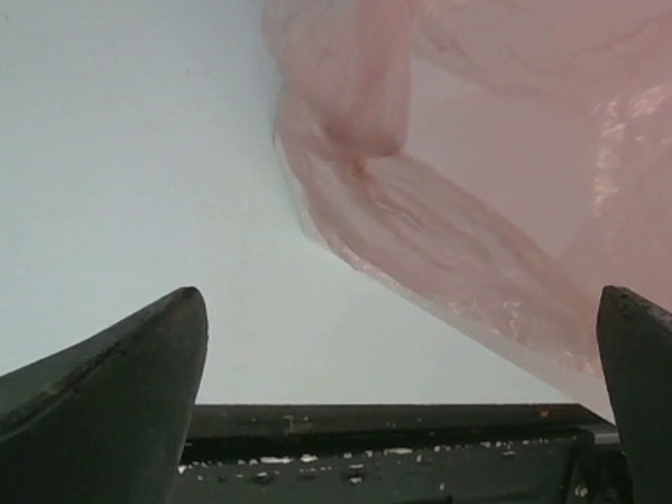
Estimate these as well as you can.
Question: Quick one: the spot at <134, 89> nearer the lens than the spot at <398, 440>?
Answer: yes

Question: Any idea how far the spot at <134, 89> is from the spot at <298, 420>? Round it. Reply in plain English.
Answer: Approximately 9 in.

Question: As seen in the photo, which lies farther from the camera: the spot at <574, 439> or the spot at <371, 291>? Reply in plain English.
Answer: I think the spot at <574, 439>.

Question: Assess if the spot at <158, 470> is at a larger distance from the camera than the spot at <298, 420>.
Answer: no

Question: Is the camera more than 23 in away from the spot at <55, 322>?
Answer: no

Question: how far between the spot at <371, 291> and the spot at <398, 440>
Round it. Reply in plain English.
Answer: Somewhere around 5 in.

